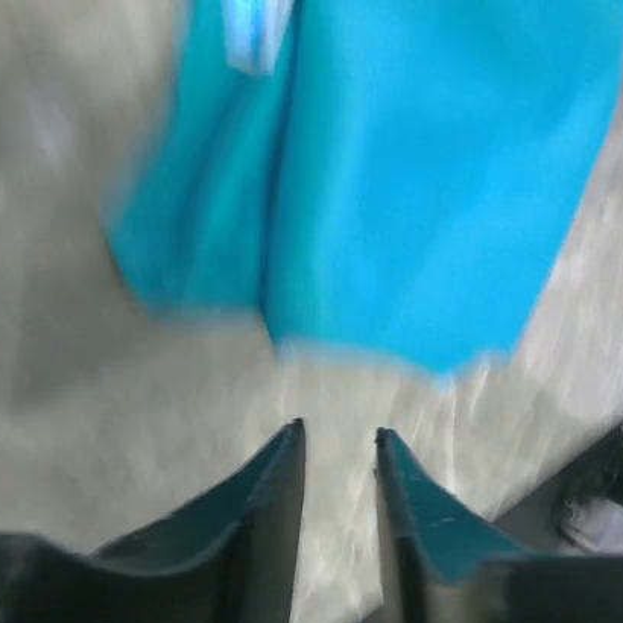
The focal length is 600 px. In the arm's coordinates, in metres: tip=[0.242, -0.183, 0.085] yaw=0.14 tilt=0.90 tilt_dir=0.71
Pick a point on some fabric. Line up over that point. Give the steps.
Fabric: pixel (377, 193)
Spot straight below the gripper: (175, 349)
Error right in the image ≈ 0.060 m
Error up in the image ≈ 0.048 m
Image right, in the arm's axes = (cos(yaw), sin(yaw)) = (cos(0.14), sin(0.14)) = (0.990, 0.140)
Image up, in the arm's axes = (-sin(yaw), cos(yaw)) = (-0.140, 0.990)
Move = error right * image right + error up * image up = 0.060 * (0.990, 0.140) + 0.048 * (-0.140, 0.990) = (0.053, 0.056) m
Goal = tip + move = (0.242, -0.183) + (0.053, 0.056) = (0.295, -0.127) m
Length of the move = sqrt(0.053^2 + 0.056^2) = 0.077 m
Lined up before the move (within 0.02 m)? 0.077 >= 0.02, so no
